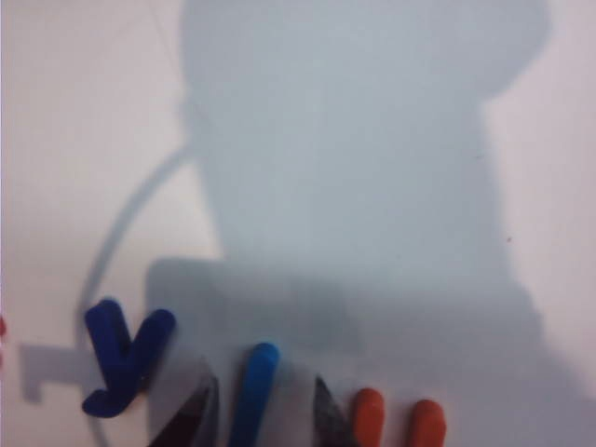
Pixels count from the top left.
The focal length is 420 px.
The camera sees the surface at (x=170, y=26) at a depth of 10.1 centimeters.
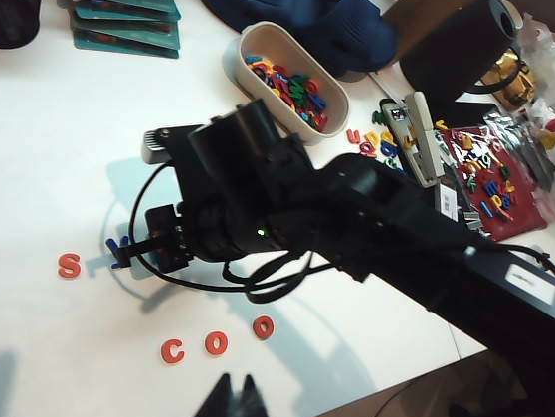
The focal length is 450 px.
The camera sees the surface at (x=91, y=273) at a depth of 46.0 centimeters.
